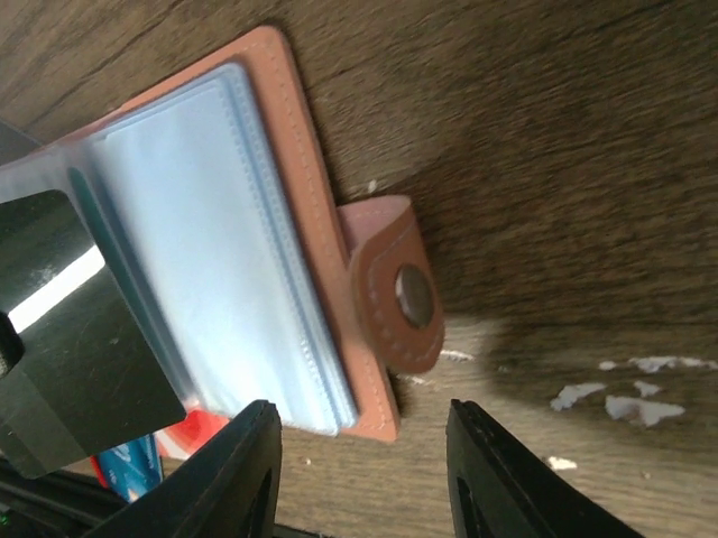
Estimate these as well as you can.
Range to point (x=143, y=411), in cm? 14.2 centimeters
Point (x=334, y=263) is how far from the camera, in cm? 10.4 centimeters
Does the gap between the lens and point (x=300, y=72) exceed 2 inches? Yes
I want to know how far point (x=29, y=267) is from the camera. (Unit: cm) 12.2 centimeters
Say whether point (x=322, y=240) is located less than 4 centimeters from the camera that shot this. No
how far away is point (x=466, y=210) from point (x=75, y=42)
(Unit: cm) 12.1 centimeters
